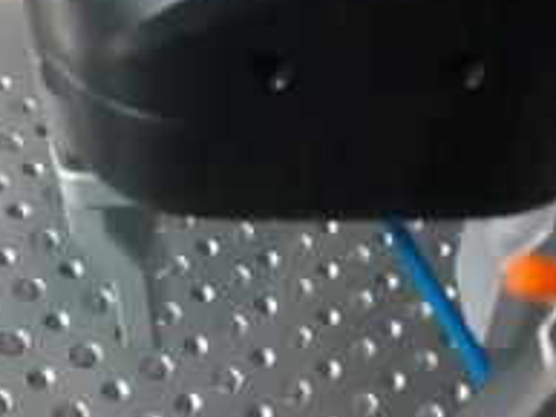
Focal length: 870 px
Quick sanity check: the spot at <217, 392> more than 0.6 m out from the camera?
No
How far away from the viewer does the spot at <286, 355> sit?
0.25 m.
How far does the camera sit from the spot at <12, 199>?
Roughly 0.27 m from the viewpoint.
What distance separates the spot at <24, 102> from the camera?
The camera is 0.31 m from the spot at <24, 102>.
